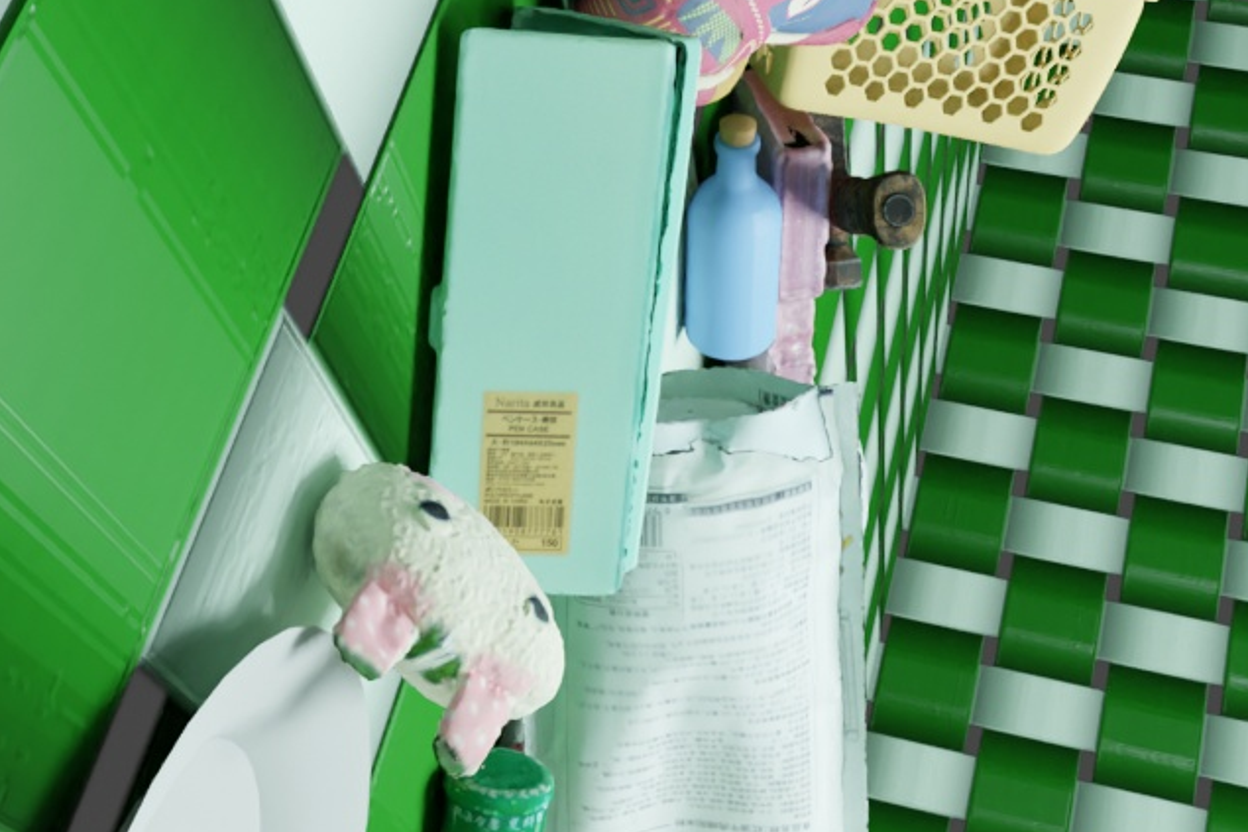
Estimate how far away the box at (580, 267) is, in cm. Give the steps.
Edges: (609, 19), (550, 596)
True size ≈ 18.4 cm
Size in pixels = sqrt((609 - 550)^2 + (596 - 19)^2) = 580 px
Focal length ≈ 1800 px
Depth = focal length * true size / size in pixels = 1800 * 18.4 / 580 = 57.1 cm
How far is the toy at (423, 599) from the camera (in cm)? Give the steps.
Edges: (328, 489), (535, 713)
True size ≈ 8.7 cm
Size in pixels = sqrt((535 - 328)^2 + (713 - 489)^2) = 305 px
Depth = focal length * true size / size in pixels = 1800 * 8.7 / 305 = 51.3 cm
